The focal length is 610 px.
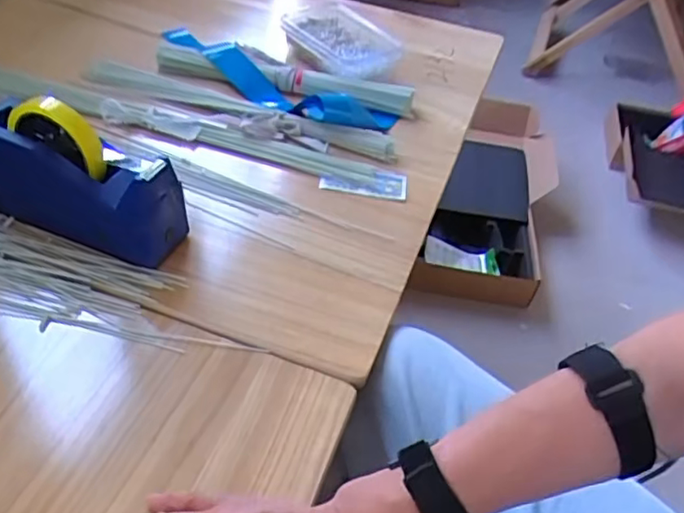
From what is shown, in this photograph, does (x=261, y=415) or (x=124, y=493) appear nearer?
(x=124, y=493)

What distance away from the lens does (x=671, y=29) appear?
72.13 inches

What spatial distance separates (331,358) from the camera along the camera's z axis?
52.8 centimetres

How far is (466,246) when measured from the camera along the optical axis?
1.359m

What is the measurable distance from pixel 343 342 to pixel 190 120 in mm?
388

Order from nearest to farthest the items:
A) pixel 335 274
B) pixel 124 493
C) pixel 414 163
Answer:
pixel 124 493 → pixel 335 274 → pixel 414 163

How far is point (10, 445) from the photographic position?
0.450 meters

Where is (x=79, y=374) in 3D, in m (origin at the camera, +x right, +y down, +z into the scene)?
(-0.217, 0.097, 0.496)

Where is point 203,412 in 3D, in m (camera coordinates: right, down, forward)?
(-0.112, 0.127, 0.490)

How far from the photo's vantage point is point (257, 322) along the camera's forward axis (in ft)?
1.807

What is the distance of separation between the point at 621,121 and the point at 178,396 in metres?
1.677

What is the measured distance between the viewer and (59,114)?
531mm

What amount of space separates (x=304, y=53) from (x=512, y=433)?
69.9 cm

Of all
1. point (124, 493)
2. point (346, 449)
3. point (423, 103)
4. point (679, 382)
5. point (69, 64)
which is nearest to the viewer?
point (679, 382)

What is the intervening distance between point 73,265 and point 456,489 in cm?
40.7

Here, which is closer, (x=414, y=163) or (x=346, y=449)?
(x=346, y=449)

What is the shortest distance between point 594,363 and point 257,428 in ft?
0.867

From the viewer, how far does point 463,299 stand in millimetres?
1244

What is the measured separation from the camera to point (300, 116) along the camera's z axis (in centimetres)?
77.8

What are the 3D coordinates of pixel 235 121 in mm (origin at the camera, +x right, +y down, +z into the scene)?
(-134, -169, 772)

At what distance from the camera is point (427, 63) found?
925 millimetres

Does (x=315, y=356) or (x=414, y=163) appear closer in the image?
(x=315, y=356)

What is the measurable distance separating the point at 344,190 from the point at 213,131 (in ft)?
0.615
